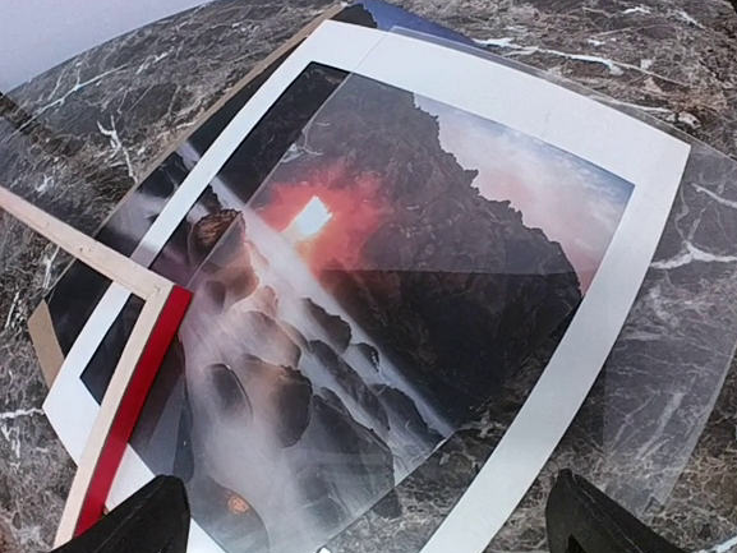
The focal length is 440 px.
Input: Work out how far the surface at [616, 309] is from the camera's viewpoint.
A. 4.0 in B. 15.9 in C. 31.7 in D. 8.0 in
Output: D
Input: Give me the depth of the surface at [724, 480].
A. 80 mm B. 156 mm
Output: B
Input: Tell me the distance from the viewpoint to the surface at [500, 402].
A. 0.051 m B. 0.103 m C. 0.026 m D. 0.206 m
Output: D
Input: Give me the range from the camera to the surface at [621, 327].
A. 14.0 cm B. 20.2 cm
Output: B
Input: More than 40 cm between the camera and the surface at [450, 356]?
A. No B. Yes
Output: A
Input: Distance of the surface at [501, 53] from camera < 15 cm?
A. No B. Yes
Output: A
